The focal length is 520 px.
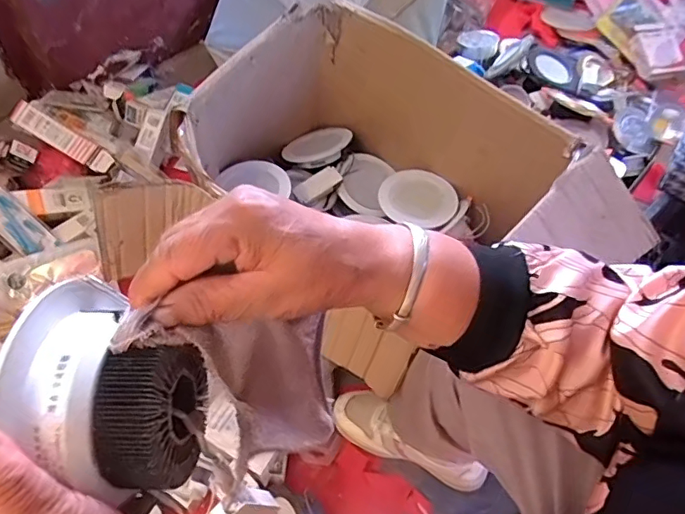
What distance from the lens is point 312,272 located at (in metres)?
0.243

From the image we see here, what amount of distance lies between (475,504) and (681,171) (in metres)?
0.562

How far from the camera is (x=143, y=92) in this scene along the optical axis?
3.799 feet

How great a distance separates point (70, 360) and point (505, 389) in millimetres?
247

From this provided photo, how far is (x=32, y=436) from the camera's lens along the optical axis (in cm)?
21.4

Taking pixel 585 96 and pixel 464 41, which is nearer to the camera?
pixel 585 96

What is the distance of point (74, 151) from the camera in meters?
1.007

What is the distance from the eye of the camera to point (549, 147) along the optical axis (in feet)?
2.393

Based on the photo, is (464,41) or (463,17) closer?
(464,41)

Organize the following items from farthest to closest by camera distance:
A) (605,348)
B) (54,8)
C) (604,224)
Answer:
(54,8)
(604,224)
(605,348)

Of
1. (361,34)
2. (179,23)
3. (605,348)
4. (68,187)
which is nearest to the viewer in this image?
(605,348)

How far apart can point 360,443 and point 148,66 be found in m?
1.090

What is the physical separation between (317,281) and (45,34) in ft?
3.855

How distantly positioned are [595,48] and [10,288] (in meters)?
1.592

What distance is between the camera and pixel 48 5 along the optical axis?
1079 mm

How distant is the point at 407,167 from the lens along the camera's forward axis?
0.959 metres

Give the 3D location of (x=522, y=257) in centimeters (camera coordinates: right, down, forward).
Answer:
(10.6, 0.0, 30.9)

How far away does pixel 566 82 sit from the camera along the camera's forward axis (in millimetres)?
904

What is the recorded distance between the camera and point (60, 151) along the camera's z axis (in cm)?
100.1

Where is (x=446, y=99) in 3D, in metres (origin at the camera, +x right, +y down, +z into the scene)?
(0.158, -0.239, 0.798)

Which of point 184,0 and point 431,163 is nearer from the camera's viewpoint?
point 431,163

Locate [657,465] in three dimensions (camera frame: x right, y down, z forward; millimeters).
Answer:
(160, 106, 266)

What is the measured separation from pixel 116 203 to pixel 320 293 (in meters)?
0.464
